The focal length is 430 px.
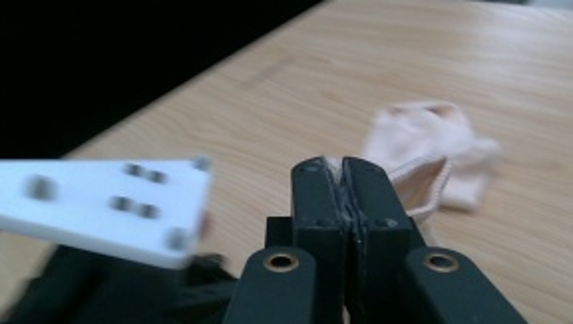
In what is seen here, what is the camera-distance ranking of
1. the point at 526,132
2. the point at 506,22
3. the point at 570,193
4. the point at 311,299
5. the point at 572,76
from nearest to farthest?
1. the point at 311,299
2. the point at 570,193
3. the point at 526,132
4. the point at 572,76
5. the point at 506,22

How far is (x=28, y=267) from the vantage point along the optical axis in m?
0.320

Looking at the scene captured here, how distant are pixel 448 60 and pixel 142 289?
1.198ft

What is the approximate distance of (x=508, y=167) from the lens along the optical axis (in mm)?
292

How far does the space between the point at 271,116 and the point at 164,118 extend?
0.120 metres

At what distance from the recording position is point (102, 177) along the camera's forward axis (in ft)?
0.394

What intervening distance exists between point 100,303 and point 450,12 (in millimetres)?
493

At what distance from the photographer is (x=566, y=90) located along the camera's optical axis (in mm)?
344

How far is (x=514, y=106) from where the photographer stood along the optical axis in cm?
34.2

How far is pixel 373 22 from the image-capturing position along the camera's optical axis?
52.4 cm

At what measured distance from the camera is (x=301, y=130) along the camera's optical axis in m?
0.381

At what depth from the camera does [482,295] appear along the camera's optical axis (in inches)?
2.45

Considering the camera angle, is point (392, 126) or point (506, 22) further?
point (506, 22)

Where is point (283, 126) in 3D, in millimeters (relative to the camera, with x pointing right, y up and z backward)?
(-2, 32, -392)

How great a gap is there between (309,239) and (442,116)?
0.290 m

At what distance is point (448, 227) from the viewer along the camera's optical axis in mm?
265

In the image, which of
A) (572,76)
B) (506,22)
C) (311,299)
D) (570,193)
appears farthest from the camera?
(506,22)

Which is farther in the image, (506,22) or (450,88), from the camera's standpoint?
(506,22)

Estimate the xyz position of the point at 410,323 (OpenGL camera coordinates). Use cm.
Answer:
(2.1, -2.8, -7.3)

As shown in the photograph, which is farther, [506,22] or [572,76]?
[506,22]

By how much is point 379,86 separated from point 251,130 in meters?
0.127

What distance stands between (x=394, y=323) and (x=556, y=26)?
46.0cm

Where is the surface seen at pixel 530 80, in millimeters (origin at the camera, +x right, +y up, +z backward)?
(209, 70, -364)
